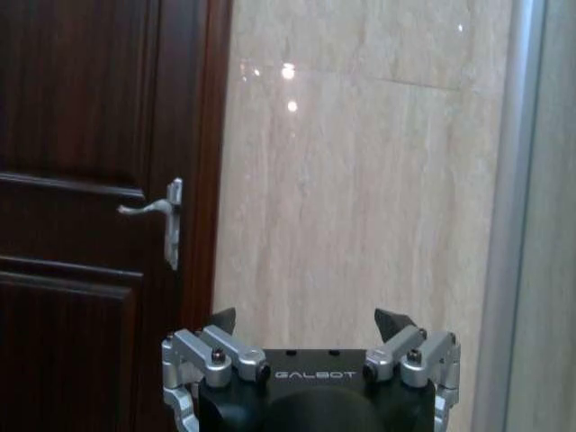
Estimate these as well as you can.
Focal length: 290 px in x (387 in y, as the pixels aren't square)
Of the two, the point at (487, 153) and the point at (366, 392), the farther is the point at (487, 153).
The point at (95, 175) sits six hundred thirty-two millimetres from the camera.
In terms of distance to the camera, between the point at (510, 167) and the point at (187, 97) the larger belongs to the point at (187, 97).
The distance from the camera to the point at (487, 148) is five hundred twenty-three millimetres.
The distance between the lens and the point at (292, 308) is five hundred thirty-eight millimetres.
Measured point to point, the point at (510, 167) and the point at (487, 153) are forty-one millimetres apart.
